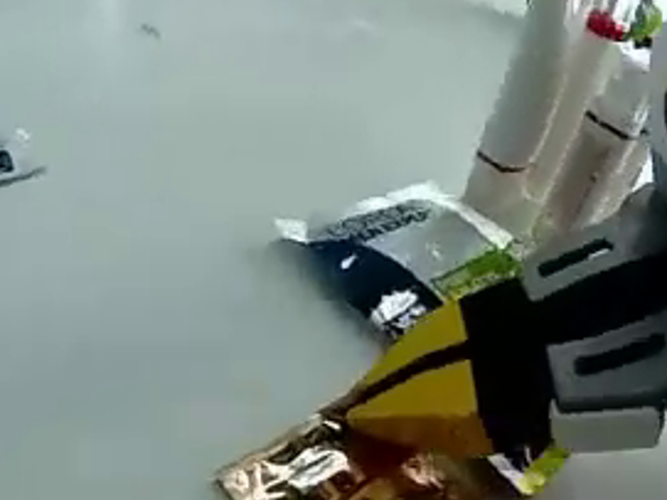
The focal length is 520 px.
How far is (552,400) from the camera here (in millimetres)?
129

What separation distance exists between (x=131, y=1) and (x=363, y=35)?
292 millimetres

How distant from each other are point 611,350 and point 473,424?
44 mm

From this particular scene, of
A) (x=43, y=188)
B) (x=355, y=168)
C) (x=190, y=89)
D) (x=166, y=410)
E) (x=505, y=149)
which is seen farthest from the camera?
(x=190, y=89)

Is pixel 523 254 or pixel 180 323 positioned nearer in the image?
pixel 180 323

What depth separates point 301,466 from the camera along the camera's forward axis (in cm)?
15.3

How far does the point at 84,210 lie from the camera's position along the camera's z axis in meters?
0.232

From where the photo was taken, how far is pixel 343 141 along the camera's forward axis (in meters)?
0.336

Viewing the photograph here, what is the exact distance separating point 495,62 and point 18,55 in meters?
0.542

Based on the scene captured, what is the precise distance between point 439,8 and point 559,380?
879 millimetres

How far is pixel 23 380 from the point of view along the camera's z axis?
15.4 cm

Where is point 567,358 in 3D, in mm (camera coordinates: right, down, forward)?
(66, 30, 133)

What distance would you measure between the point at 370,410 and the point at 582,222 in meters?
0.173

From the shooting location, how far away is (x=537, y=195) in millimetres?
303

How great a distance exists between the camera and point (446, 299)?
0.223m

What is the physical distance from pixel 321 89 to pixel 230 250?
219 millimetres

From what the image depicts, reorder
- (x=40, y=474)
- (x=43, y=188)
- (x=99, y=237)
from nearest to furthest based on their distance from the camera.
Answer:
(x=40, y=474), (x=99, y=237), (x=43, y=188)

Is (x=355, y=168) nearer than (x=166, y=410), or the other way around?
(x=166, y=410)

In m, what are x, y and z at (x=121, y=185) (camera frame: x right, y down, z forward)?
(-0.109, -0.034, 0.253)

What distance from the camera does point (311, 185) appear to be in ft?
0.934

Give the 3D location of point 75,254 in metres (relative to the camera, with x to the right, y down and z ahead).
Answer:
(-0.112, 0.001, 0.207)

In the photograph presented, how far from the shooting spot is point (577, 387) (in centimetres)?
12.5

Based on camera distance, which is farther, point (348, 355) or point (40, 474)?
point (348, 355)
